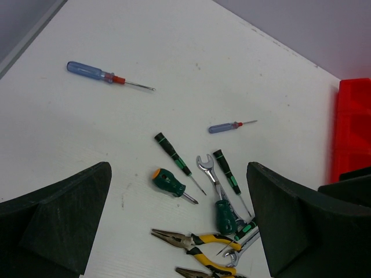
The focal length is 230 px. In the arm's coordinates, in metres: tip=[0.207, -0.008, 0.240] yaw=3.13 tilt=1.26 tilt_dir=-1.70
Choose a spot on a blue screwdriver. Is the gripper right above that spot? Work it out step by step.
Blue screwdriver: pixel (93, 72)
Going straight down, the gripper lands at: (131, 202)
Gap right in the picture ≈ -0.090 m
Gap up in the picture ≈ 0.227 m
Picture right, in the arm's axes = (cos(yaw), sin(yaw)) = (cos(3.13), sin(3.13)) = (-1.000, 0.012)
Picture up, in the arm's axes = (-sin(yaw), cos(yaw)) = (-0.012, -1.000)
Move = gap right × picture right + gap up × picture up = -0.090 × (-1.000, 0.012) + 0.227 × (-0.012, -1.000) = (0.087, -0.228) m
Goal = tip + move = (0.207, -0.008) + (0.087, -0.228) = (0.294, -0.236) m
Distance to move = √(0.087² + (-0.228)²) = 0.244 m
Lined up (within 0.02 m)? 0.244 ≥ 0.02, so no
